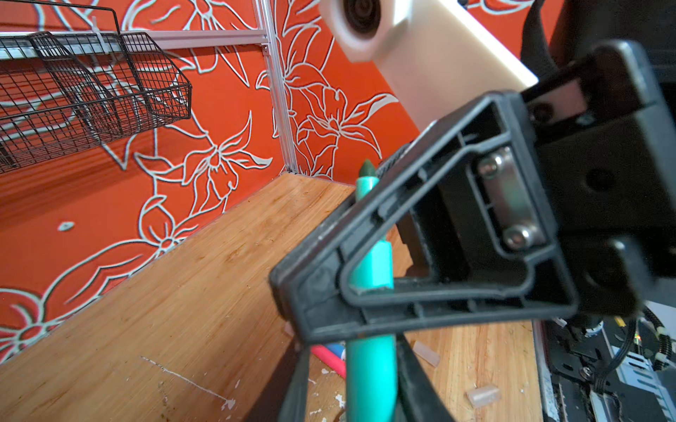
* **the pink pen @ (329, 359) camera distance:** 13.0 inches
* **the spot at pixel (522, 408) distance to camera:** 11.1 inches
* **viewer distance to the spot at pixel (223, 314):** 16.2 inches
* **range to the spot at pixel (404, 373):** 2.8 inches
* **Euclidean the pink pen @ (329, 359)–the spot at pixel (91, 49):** 23.4 inches
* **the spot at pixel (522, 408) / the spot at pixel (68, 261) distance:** 29.3 inches
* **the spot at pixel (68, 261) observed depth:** 17.1 inches
